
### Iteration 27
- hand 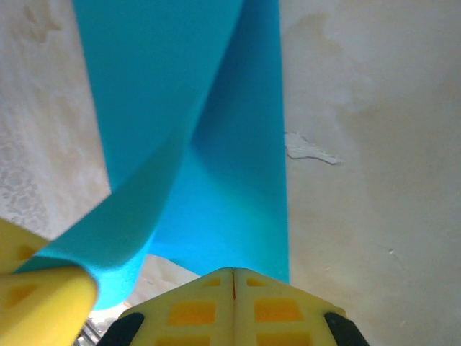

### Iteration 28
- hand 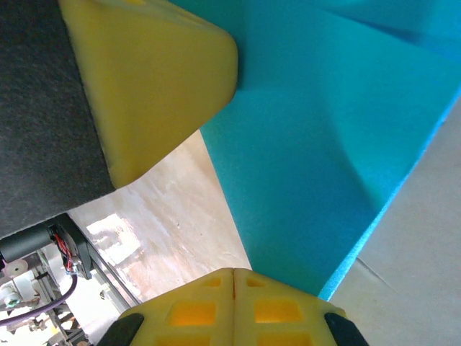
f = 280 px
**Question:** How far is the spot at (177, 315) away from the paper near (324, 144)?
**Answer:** roughly 2.1 inches

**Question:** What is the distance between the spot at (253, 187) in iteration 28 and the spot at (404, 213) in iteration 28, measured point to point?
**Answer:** roughly 1.5 inches

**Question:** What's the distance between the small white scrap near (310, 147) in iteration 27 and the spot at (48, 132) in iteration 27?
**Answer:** roughly 7.8 inches

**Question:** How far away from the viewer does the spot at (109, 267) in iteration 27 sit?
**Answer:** roughly 3.1 inches

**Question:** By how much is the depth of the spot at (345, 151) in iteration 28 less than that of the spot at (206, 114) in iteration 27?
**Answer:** 1.3 inches

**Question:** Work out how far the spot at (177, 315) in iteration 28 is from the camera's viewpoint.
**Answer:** roughly 2.7 inches

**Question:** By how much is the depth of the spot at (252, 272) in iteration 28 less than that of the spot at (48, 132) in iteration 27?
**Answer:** 4.5 inches

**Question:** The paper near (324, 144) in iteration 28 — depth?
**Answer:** roughly 2.5 inches

